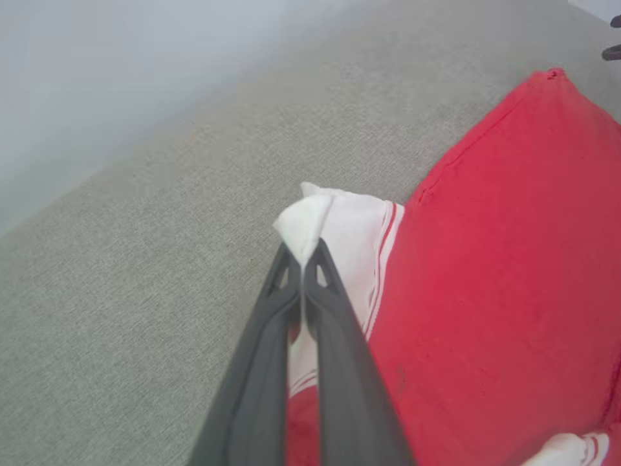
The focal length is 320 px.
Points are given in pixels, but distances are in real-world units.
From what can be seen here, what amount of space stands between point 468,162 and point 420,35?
0.210 metres

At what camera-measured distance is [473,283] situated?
243mm

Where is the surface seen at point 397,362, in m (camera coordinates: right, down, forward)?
(0.060, 0.089, 0.218)

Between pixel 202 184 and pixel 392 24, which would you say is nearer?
pixel 202 184

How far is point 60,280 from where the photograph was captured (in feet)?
0.832

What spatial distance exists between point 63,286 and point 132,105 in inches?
11.88

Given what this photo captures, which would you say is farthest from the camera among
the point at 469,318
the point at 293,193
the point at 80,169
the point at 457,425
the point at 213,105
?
the point at 80,169

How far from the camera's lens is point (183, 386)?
0.705 ft

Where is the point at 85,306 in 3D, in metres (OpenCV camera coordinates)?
(-0.170, 0.056, 0.242)

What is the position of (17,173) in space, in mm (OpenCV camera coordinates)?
(-381, -77, 406)

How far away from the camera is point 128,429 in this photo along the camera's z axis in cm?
20.5

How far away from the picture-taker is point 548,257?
0.253 m

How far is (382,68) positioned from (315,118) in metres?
0.113

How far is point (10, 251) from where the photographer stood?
27.5 cm

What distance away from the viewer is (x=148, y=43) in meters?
0.402

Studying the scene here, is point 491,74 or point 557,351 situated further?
point 491,74

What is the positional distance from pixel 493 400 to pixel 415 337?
0.065 m

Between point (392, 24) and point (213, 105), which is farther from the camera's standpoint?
point (392, 24)

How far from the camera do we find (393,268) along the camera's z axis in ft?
0.811

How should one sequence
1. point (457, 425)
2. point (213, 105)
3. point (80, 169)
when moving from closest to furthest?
point (457, 425), point (213, 105), point (80, 169)

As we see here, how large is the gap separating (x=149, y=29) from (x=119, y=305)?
0.354 m

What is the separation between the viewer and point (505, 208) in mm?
270

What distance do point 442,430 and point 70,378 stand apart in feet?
0.829
